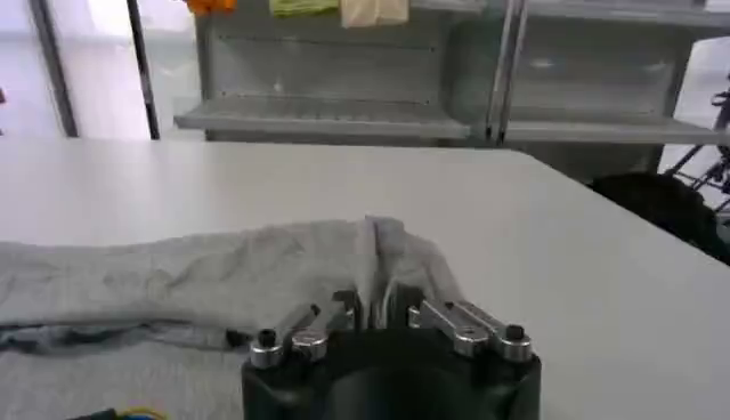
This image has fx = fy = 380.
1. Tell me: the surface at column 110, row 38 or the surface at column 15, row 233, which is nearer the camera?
surface at column 15, row 233
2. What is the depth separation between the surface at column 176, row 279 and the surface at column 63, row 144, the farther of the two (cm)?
32.8
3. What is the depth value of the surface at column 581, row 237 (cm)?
36.4
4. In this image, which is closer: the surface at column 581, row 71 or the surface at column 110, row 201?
surface at column 110, row 201
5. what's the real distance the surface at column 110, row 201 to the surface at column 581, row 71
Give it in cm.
168.7
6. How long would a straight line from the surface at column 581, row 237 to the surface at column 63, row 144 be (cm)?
71.4
